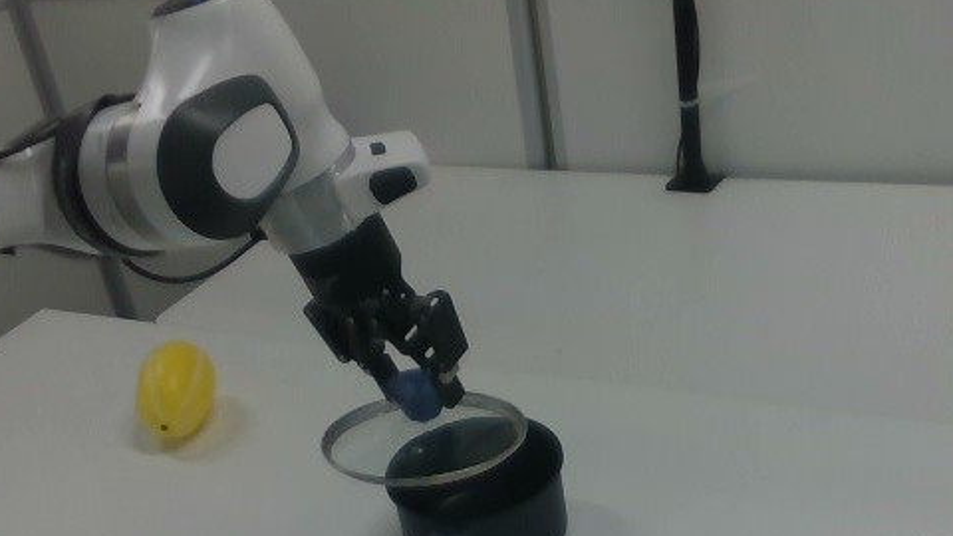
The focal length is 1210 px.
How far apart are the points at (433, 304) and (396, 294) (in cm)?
3.1
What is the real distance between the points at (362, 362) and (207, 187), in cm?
27.2
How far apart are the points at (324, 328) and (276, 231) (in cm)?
13.5
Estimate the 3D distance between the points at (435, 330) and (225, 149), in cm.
22.2
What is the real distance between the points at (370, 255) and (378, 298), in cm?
4.1
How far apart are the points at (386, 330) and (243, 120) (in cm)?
22.0
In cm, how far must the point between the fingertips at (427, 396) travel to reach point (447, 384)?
4.6
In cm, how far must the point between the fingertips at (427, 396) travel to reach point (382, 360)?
4.8
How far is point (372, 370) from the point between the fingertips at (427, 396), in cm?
5.0
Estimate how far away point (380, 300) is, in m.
0.907
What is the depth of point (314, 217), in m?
0.839
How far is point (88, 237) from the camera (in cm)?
78.8
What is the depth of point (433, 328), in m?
0.896
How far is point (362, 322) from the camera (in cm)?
94.0
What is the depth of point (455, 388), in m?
0.954
